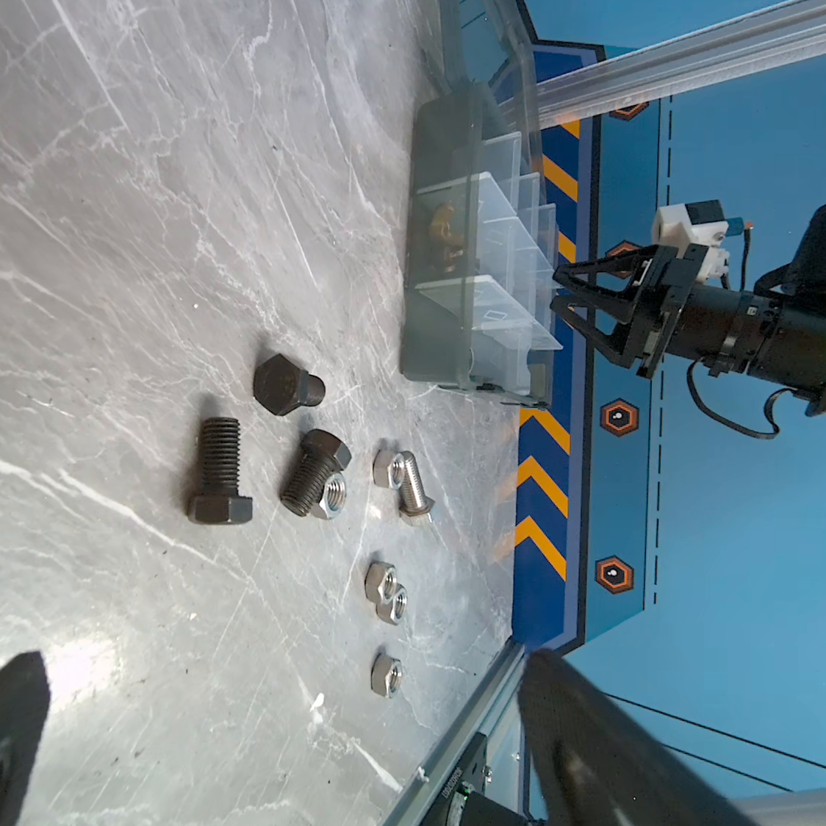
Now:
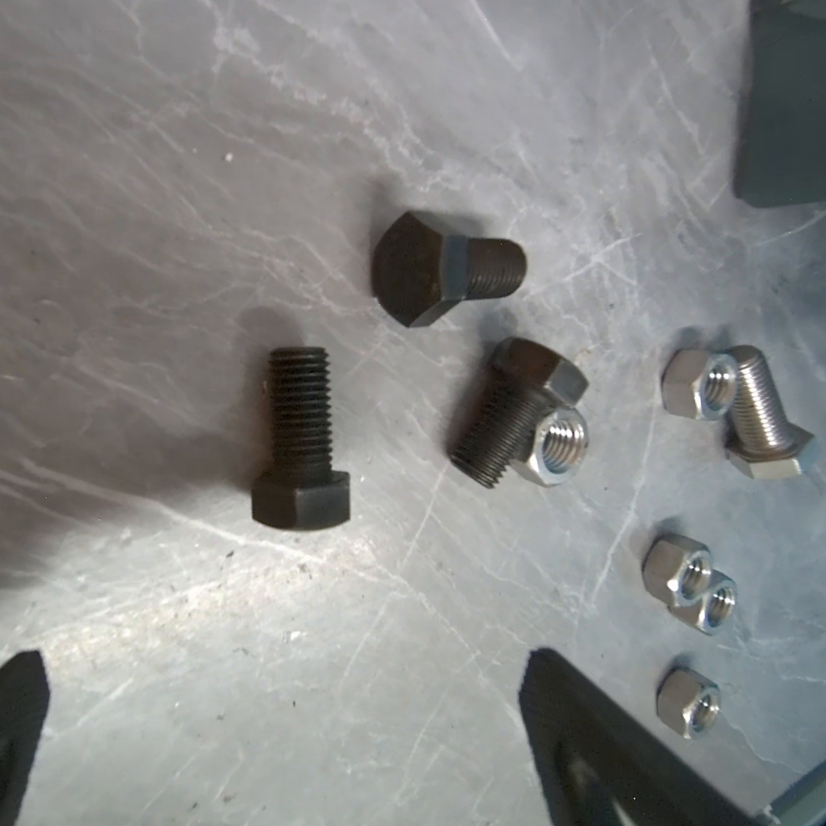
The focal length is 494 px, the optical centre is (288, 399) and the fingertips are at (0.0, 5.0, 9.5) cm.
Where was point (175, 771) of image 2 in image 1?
[108, 728]
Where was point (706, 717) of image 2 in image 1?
[397, 683]
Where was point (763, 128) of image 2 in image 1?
[410, 341]
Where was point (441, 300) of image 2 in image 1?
[295, 402]
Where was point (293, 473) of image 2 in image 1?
[222, 491]
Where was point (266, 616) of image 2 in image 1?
[178, 601]
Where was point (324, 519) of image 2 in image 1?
[240, 518]
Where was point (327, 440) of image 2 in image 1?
[237, 474]
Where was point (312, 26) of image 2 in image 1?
[239, 250]
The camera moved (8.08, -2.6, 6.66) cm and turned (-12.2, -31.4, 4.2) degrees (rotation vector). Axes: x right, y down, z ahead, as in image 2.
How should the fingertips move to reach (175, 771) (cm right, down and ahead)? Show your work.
In image 1: (108, 728)
Lens distortion: small
Corrected for the turn = (108, 728) rotated by (12.2, 31.4, -4.2) degrees = (410, 586)
Shift in x = 410 - 175 = 235 px
Pixels from centre = 410 - 288 = 122 px
Depth = (focal length * move right - pixels from centre * move ahead) / shift = (494 * 8.08 - 122 * 6.66) / 235 = (3991.52 - 812.52) / 235 = 3179 / 235 = 13.5 cm
Right of the camera: about -3.1 cm
Down from the camera: about 9.5 cm
From the fingertips = (right, down, depth) - fingertips = (-3.1, 9.5, 13.5) - (0.0, 5.0, 9.5) = (-3.1, 4.5, 4.0) cm
Between the fingers? no
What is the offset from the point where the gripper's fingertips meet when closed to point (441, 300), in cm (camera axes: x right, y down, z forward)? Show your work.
In image 1: (295, 402)
Lens distortion: small
Corrected for the turn = (295, 402) rotated by (12.2, 31.4, -4.2) degrees = (600, 271)
Shift in x = 600 - 441 = 159 px
Pixels from centre = 600 - 288 = 312 px
Depth = (focal length * move right - pixels from centre * move ahead) / shift = (494 * 8.08 - 312 * 6.66) / 159 = (3991.52 - 2077.92) / 159 = 1913.6 / 159 = 12.0 cm
Right of the camera = (x - centre x) * depth / focal length = (441 - 288) * 12.0 / 494 = 3.7 cm
Down from the camera = (y - centre y) * depth / focal length = (300 - 399) * 12.0 / 494 = -2.4 cm
From the fingertips = (right, down, depth) - fingertips = (3.7, -2.4, 12.0) - (0.0, 5.0, 9.5) = (3.7, -7.4, 2.5) cm
Between the fingers? no
